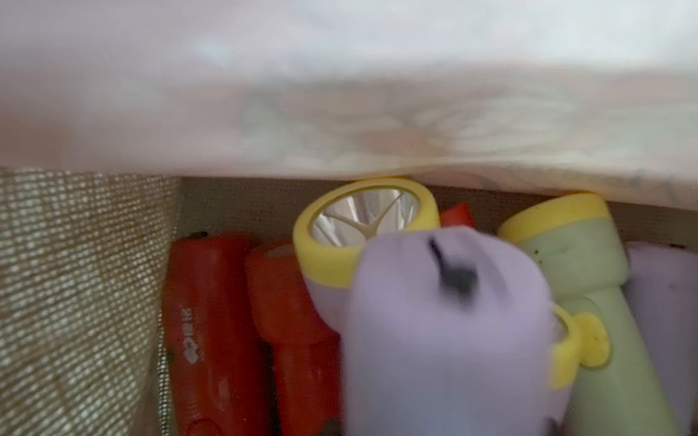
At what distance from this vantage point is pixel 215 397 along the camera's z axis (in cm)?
17.8

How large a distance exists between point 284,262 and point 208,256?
31mm

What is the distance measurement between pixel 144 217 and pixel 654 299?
0.192 m

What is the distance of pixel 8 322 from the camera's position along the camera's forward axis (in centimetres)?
12.2

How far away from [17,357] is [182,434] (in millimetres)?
77

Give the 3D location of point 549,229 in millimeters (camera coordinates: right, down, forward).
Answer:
(71, 4, 140)

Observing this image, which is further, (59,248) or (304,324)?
(304,324)

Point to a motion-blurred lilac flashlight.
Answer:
(442, 364)

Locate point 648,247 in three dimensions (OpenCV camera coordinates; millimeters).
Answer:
(119, 12, 150)

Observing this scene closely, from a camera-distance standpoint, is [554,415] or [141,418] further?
[141,418]

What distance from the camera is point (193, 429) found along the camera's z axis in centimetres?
18.0

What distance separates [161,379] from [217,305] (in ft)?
0.111

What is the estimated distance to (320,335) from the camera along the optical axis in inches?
6.46

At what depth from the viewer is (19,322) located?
12.5 cm

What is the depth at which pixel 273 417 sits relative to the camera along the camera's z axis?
188 mm

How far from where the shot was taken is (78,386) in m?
0.142

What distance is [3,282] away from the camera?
0.399 feet
